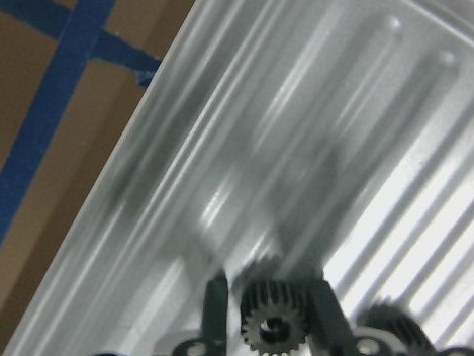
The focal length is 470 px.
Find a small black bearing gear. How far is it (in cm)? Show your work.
Position in the image: (272, 309)
Edge pixels: (242, 319), (305, 319)
Apparent size = 305 - 242 = 63 px
True size ≈ 1.9 cm
Distance = focal length × true size / apparent size = 470 × 1.9 / 63 = 14.2 cm
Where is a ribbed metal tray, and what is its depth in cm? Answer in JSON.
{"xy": [344, 115], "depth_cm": 14.1}
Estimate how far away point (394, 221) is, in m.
0.149
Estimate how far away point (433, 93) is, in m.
0.140
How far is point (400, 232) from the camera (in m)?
0.150
